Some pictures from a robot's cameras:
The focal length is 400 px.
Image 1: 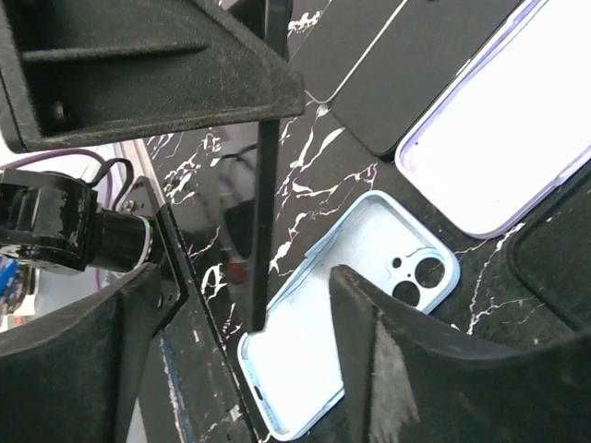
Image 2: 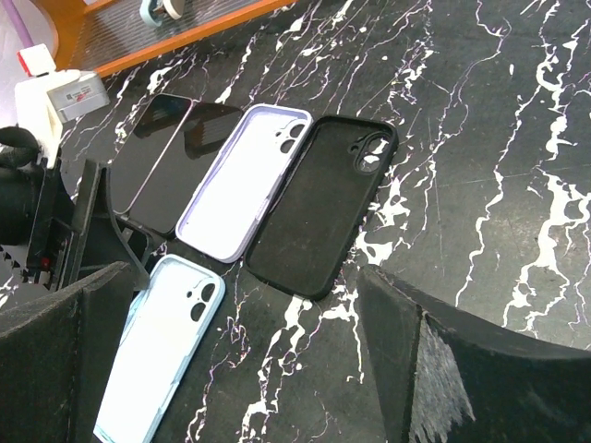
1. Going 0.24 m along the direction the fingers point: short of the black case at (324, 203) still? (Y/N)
N
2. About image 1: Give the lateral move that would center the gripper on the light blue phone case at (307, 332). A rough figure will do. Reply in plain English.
About 0.04 m to the right, I think.
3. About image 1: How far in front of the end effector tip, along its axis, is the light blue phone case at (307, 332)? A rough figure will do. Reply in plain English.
0.03 m or so.
